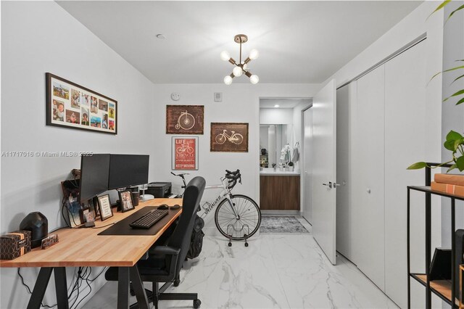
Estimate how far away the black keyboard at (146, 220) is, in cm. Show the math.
Edge pixels: (135, 228), (165, 209)
Actual size ≈ 30.9 cm
Apparent size = sqrt((165 - 135)^2 + (228 - 209)^2) = 36 px
Focal length ≈ 200 px
Distance = focal length * actual size / apparent size = 200 * 30.9 / 36 = 171.7 cm
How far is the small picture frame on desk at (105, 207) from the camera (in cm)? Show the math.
Edge pixels: (101, 194), (107, 218)
Actual size ≈ 22.5 cm
Apparent size = sqrt((107 - 101)^2 + (218 - 194)^2) = 25 px
Distance = focal length * actual size / apparent size = 200 * 22.5 / 25 = 180.0 cm
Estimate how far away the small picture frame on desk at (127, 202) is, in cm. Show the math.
Edge pixels: (124, 190), (127, 211)
Actual size ≈ 22.0 cm
Apparent size = sqrt((127 - 124)^2 + (211 - 190)^2) = 21 px
Distance = focal length * actual size / apparent size = 200 * 22.0 / 21 = 209.5 cm
